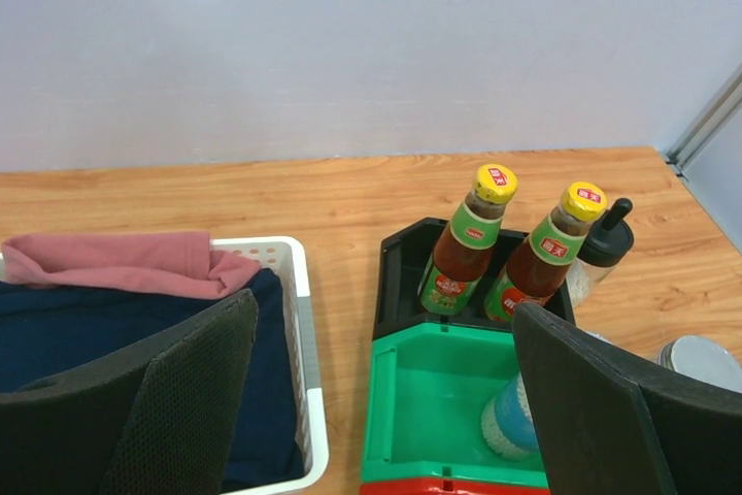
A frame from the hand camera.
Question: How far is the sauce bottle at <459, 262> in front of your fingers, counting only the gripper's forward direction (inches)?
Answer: 6.4 inches

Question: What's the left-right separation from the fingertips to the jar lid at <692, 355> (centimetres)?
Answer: right: 21.7 centimetres

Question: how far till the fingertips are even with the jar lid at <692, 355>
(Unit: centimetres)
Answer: 6.9 centimetres

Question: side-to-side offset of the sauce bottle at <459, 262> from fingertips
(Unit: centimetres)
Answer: right: 5.8 centimetres

